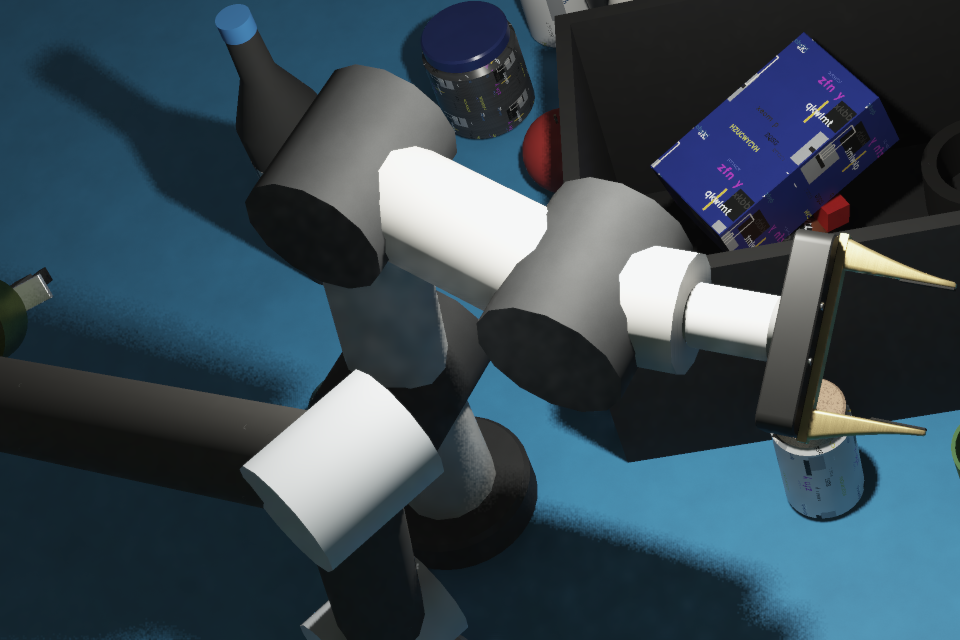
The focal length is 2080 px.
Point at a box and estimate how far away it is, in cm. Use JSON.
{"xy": [776, 149], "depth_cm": 163.6}
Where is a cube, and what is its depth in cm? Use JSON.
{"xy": [833, 213], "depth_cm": 166.9}
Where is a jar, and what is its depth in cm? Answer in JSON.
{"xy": [822, 465], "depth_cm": 154.8}
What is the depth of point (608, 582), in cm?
162.2
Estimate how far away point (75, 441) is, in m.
1.323
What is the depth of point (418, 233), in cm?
131.9
